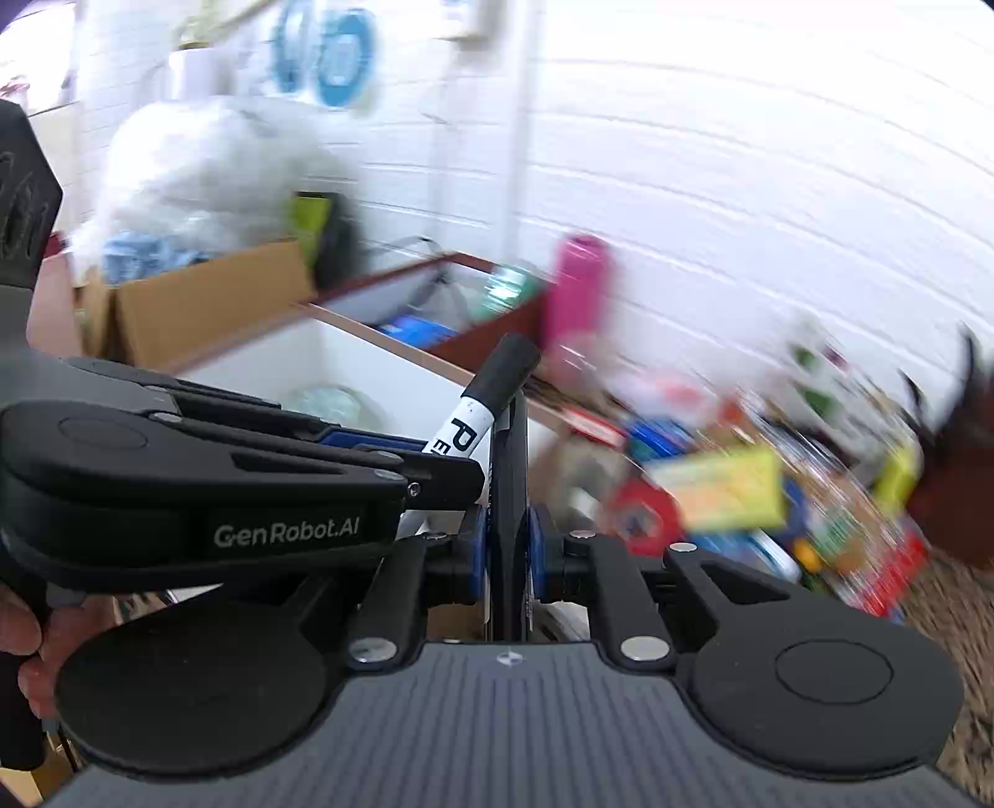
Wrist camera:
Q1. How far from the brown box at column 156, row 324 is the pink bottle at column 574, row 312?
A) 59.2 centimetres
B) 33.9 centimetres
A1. A

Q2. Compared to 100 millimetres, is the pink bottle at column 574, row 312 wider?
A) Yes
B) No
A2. B

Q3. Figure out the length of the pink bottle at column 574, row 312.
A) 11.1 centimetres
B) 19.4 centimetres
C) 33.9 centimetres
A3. B

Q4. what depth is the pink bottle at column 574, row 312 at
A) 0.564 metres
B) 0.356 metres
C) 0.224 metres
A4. A

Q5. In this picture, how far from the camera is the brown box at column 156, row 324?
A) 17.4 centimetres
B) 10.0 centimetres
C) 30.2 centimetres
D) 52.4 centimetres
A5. D

